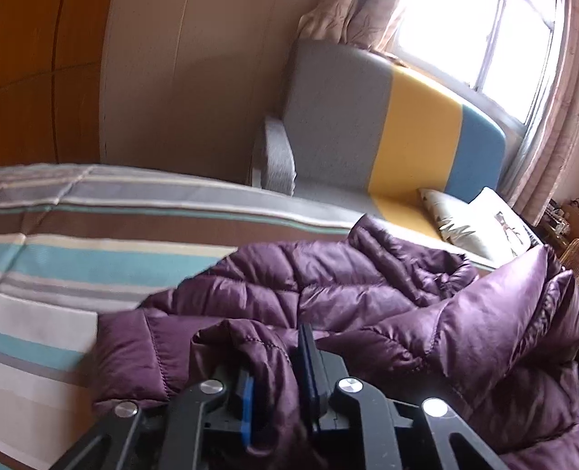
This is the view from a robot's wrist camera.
less depth (point (181, 64) vs point (152, 138)):
point (181, 64)
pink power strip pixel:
can't see any pink power strip
depth to point (187, 34):
929 mm
pixel of the purple quilted puffer jacket:
(367, 298)
